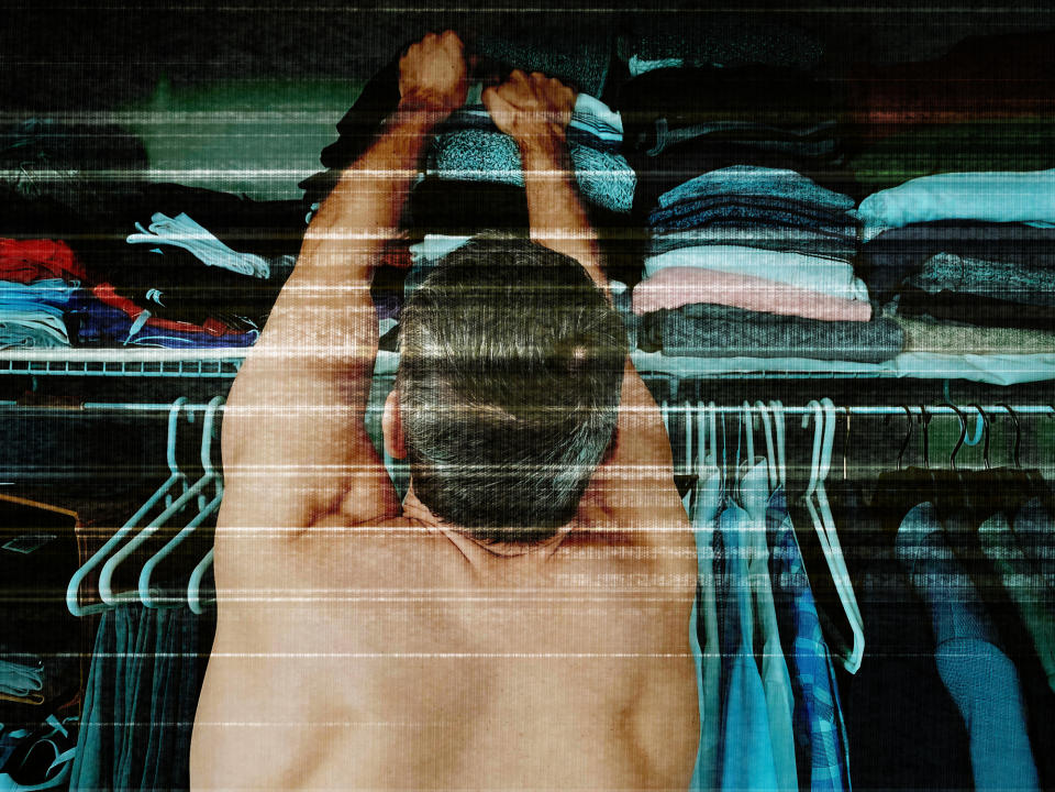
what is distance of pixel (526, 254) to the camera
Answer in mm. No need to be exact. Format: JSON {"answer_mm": 866}
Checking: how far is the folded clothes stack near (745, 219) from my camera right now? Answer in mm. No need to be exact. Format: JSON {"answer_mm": 869}
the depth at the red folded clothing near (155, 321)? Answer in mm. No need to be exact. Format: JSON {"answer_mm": 857}
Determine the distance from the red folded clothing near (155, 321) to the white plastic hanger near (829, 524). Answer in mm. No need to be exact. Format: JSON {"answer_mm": 751}
